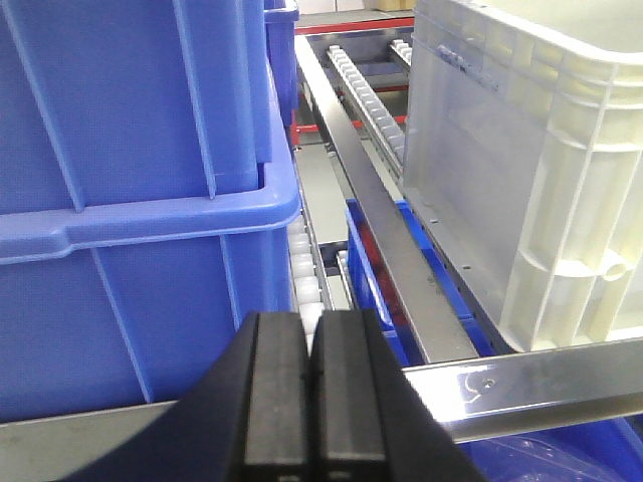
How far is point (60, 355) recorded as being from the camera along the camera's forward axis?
0.301 metres

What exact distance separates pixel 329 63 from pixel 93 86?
94.6cm

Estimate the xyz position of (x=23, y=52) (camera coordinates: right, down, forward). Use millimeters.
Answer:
(-116, -68, 205)

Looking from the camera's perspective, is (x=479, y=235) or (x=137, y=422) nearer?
(x=137, y=422)

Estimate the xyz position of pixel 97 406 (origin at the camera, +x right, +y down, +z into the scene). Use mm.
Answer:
(-140, 125, 334)

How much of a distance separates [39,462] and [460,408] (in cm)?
25.8

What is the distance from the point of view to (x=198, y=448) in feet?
0.223

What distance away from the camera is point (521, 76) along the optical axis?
32.5 centimetres

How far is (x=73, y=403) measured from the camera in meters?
0.326

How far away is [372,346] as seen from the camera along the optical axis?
0.098 meters

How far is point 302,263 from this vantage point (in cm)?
50.0

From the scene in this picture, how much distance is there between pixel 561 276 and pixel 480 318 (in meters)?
0.099

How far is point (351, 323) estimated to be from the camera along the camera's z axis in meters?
0.105

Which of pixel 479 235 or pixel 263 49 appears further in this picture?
pixel 479 235

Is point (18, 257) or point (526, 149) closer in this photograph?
point (18, 257)

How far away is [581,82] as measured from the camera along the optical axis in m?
0.273

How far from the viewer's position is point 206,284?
0.289 meters

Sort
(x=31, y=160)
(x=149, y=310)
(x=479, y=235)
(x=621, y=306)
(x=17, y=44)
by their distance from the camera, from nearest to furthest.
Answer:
(x=17, y=44)
(x=31, y=160)
(x=149, y=310)
(x=621, y=306)
(x=479, y=235)

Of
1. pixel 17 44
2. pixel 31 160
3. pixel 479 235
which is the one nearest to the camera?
pixel 17 44

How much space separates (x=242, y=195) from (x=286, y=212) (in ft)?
0.084

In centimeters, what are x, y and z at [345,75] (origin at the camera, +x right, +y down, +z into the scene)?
(7.3, -28.4, 99.0)

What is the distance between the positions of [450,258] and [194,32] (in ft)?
1.082

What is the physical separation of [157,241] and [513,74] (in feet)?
0.826
